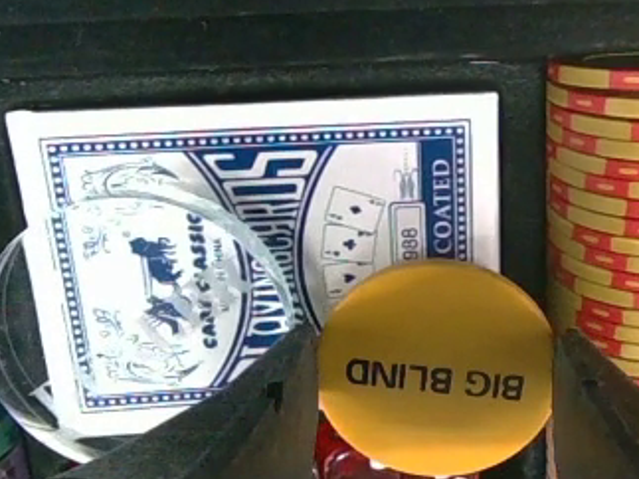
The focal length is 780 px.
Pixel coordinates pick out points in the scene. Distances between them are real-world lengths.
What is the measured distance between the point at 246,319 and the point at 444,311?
0.136 ft

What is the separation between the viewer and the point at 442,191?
15.0cm

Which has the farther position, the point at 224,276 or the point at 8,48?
the point at 224,276

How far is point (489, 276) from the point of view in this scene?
0.454ft

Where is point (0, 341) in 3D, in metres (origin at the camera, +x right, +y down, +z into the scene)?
(-0.060, 0.020, 0.160)

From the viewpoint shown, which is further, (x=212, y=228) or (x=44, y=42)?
(x=212, y=228)

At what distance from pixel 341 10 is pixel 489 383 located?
7.3 cm

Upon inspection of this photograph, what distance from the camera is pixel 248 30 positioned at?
12.9 centimetres

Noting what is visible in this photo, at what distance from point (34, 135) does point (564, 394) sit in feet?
0.344

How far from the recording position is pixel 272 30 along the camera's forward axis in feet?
0.423

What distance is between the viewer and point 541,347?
140mm

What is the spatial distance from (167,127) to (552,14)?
72 millimetres

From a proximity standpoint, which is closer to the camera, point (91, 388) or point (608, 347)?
point (608, 347)

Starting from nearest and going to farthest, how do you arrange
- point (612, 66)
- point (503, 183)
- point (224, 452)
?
point (224, 452), point (612, 66), point (503, 183)

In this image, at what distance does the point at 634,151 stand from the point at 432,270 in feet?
0.136

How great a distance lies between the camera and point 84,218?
0.153 metres

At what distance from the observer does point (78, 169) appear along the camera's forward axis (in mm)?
152

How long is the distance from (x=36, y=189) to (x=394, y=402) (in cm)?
7.8

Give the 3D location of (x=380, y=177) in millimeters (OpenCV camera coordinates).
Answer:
(12, -12, 150)

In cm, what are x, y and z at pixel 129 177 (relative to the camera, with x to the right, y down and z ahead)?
(-3.5, -1.2, 15.2)

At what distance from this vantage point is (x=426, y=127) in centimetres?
14.7

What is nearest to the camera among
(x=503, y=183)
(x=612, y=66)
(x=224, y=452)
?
(x=224, y=452)

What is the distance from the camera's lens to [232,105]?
0.147 m
